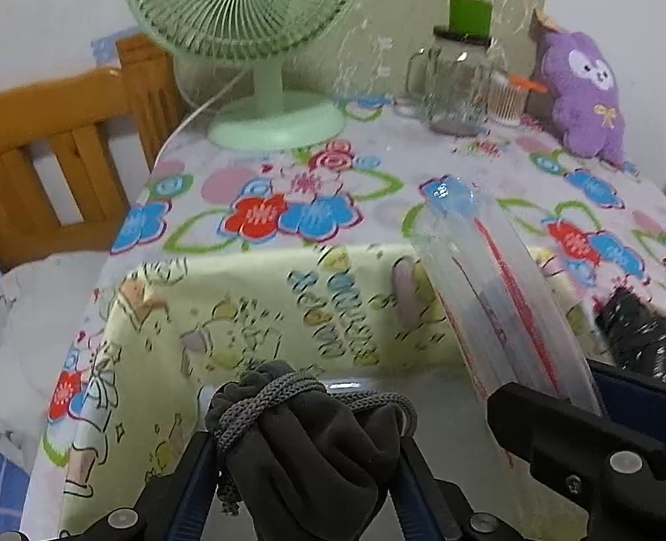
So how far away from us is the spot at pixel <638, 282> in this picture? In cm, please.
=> about 31.0cm
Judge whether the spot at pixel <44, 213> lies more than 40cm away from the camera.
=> yes
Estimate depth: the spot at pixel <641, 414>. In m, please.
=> about 0.078m
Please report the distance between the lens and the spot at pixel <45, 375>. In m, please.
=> about 0.313m
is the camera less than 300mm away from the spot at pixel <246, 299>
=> yes
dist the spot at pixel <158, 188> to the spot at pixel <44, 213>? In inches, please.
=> about 16.5in
